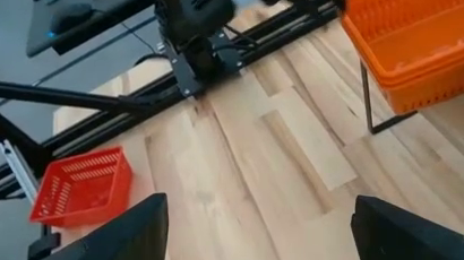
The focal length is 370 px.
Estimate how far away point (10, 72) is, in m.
3.041
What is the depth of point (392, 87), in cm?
29.4
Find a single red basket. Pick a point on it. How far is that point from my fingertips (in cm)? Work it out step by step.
Where the fingertips would meet: pixel (265, 207), depth: about 10.9 cm
Single red basket: pixel (80, 187), depth: about 64.9 cm
Forward = object depth - fingertip depth = 64.9 - 10.9 = 54.0 cm
Right of the fingertips: about -27.4 cm
Down from the fingertips: about 5.7 cm
Total distance = sqrt(forward^2 + right^2 + down^2) = sqrt(54.0^2 + (-27.4)^2 + 5.7^2) = 60.8 cm
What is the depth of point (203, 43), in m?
0.644
